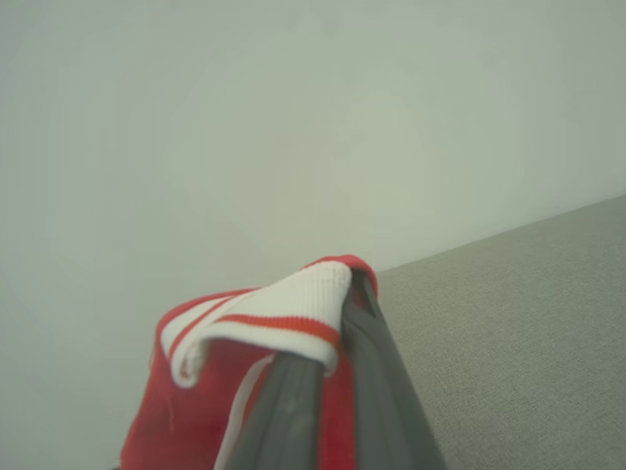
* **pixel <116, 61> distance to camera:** 44 cm.
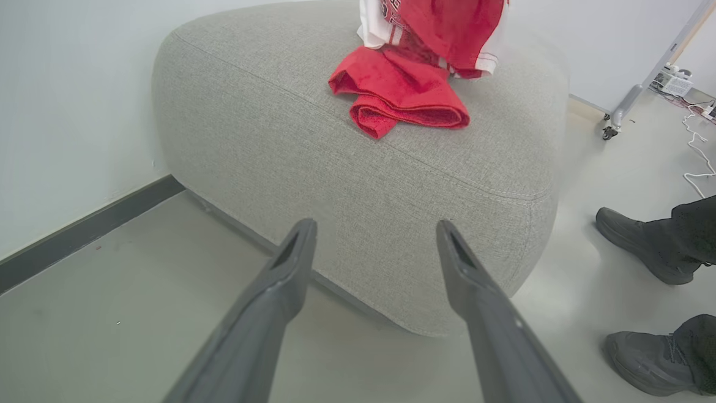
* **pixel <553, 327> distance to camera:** 56 cm.
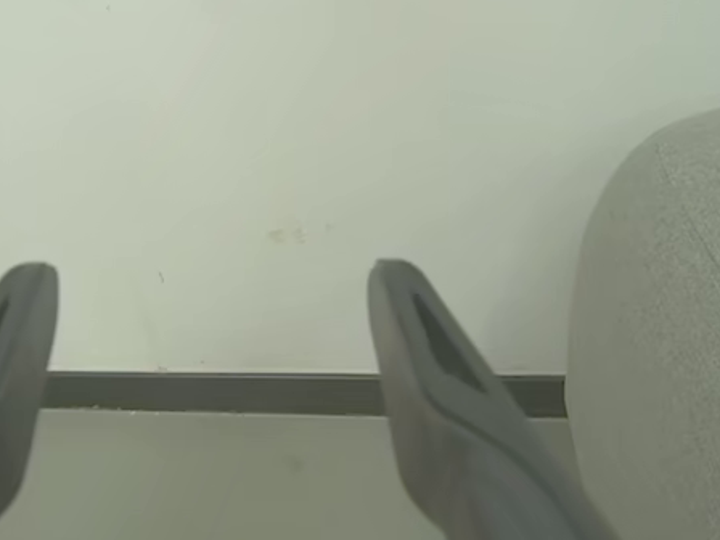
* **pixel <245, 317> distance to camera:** 75 cm.
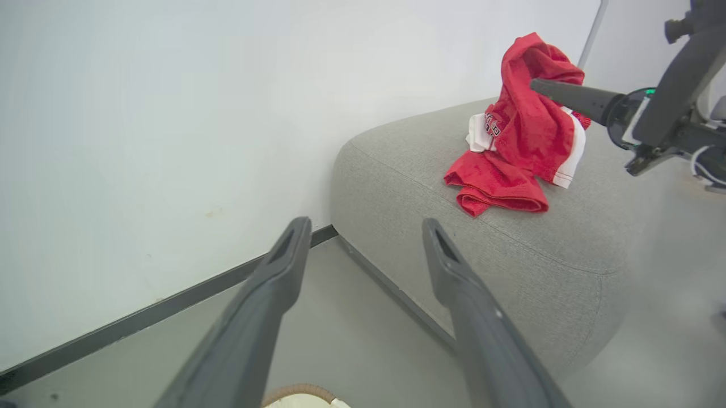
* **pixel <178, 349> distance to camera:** 54 cm.
